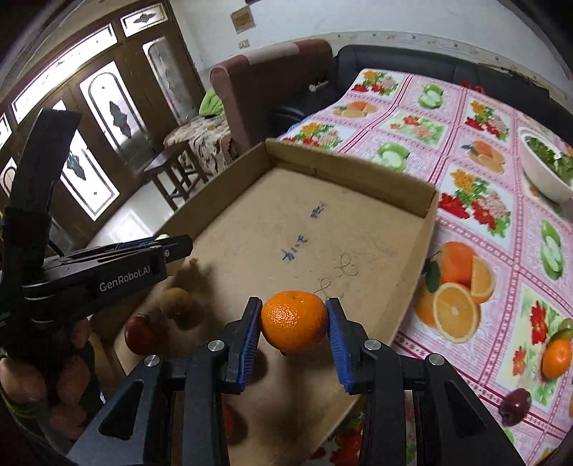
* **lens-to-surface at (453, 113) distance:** 0.266 metres.
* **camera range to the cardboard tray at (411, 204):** 0.180 metres.
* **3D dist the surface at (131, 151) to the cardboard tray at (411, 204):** 3.105 metres.
